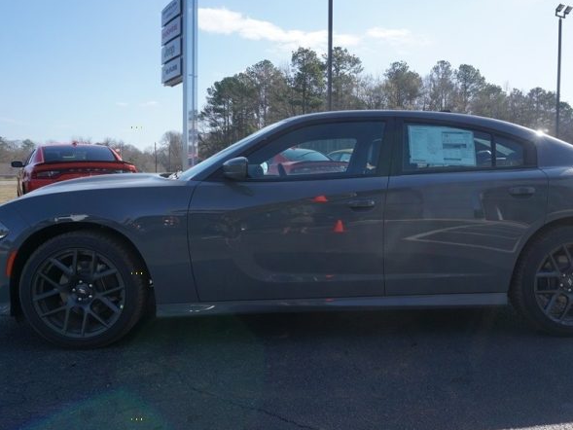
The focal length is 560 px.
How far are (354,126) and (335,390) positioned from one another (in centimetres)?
180

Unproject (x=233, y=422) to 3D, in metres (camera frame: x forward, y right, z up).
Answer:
(2.70, -0.25, -0.99)

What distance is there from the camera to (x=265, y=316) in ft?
14.4

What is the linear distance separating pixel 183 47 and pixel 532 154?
1237 cm

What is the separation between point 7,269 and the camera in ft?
12.1

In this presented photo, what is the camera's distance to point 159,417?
277cm

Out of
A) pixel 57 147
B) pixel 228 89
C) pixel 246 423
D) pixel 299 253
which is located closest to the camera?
pixel 246 423

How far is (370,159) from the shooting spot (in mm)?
3782

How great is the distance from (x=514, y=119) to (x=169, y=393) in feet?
135

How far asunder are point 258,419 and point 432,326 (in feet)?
6.09

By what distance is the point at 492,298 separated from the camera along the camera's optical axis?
3.75 metres

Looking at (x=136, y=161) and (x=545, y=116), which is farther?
(x=136, y=161)

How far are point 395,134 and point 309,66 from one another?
1221 inches

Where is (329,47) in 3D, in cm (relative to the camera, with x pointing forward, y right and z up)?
(1526, 117, 455)

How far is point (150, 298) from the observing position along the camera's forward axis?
3.91 metres

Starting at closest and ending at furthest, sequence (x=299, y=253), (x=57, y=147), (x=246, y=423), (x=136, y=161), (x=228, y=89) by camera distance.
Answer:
(x=246, y=423), (x=299, y=253), (x=57, y=147), (x=228, y=89), (x=136, y=161)

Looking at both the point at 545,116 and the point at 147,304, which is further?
the point at 545,116

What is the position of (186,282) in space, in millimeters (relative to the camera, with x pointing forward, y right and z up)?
(3637, -637, -432)

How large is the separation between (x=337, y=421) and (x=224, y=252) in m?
1.36

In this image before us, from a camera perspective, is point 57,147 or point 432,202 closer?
point 432,202

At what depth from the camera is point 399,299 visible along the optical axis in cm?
370

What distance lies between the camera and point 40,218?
370cm

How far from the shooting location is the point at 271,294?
144 inches
